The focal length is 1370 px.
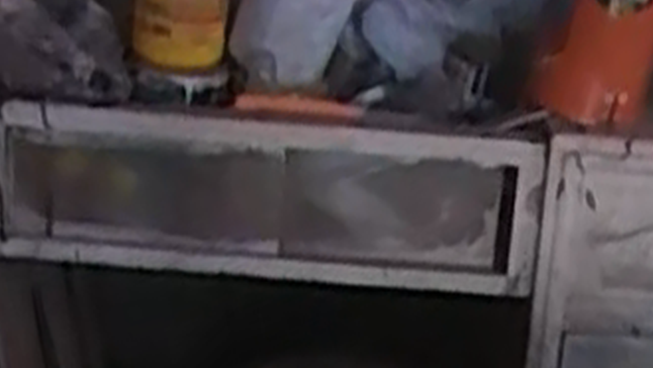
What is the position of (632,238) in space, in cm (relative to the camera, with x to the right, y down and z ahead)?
(26.7, 4.8, 120.7)

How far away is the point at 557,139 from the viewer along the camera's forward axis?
1166 millimetres

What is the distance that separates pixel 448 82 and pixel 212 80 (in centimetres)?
23.3

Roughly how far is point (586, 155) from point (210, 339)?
41.7 cm

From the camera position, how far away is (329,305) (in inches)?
50.41

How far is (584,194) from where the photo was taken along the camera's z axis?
1188 mm

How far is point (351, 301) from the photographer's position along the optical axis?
4.179ft

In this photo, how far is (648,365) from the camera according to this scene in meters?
1.263

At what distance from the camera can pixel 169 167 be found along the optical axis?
3.792ft

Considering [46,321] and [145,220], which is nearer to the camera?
[145,220]

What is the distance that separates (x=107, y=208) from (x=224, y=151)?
0.373 feet

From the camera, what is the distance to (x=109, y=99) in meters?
1.243

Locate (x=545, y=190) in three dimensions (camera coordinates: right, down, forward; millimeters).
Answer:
(189, 6, 1193)

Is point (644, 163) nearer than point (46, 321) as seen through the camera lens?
Yes

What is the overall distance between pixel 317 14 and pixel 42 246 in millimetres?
327

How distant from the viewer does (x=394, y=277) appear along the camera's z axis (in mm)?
1252

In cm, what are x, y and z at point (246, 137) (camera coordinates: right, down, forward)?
(-6.9, -4.0, 116.8)

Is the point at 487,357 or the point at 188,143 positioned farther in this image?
the point at 487,357

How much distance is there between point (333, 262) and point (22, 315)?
0.325 meters

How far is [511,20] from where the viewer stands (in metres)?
1.339

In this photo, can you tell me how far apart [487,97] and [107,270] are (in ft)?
1.344
